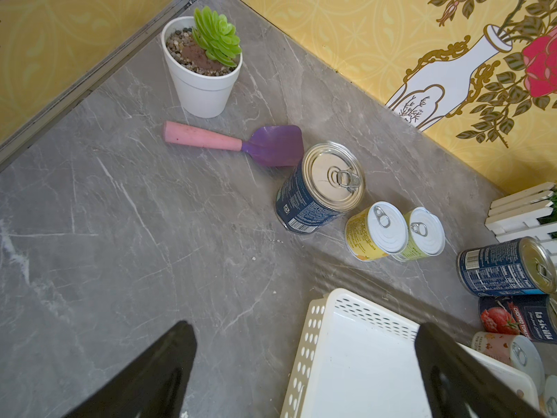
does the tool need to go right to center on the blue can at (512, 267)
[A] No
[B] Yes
[B]
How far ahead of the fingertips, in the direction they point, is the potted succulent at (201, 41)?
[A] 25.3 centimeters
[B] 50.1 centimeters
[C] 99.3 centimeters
[A]
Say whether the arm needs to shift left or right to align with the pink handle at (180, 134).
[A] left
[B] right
[A]
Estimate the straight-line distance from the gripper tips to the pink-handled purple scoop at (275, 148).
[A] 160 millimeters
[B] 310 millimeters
[B]
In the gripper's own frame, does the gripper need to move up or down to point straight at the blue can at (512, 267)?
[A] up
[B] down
[B]
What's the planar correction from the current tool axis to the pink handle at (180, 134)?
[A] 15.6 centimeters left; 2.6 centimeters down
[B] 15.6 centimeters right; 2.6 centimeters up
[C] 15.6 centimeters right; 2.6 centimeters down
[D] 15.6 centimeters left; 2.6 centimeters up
[D]
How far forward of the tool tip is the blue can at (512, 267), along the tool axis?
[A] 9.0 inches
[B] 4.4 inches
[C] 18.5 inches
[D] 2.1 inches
[A]
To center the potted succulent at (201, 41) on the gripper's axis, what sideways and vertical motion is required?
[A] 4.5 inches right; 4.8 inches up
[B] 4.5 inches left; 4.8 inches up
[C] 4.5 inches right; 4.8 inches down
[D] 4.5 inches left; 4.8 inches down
[B]
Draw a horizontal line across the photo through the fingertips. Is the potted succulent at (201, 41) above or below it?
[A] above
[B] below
[A]
